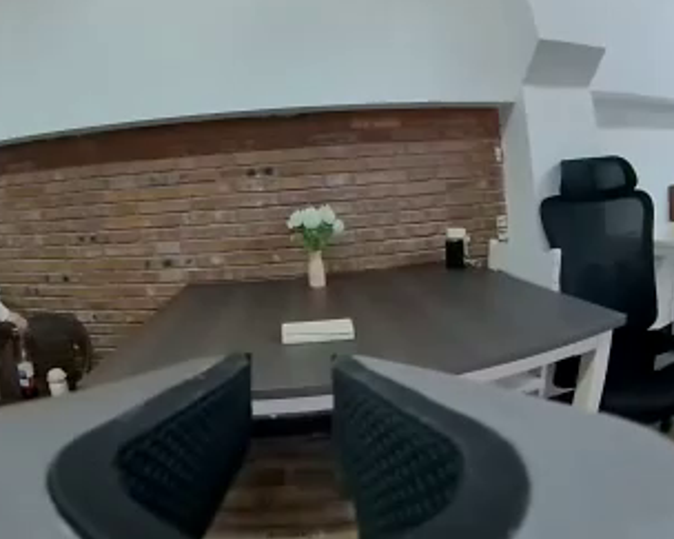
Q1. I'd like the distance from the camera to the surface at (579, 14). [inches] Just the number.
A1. 39.6

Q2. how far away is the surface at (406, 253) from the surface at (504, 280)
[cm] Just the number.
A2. 43.9

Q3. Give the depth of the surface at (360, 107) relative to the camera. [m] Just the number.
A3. 1.221

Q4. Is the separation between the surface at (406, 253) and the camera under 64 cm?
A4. no

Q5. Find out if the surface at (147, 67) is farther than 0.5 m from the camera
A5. yes

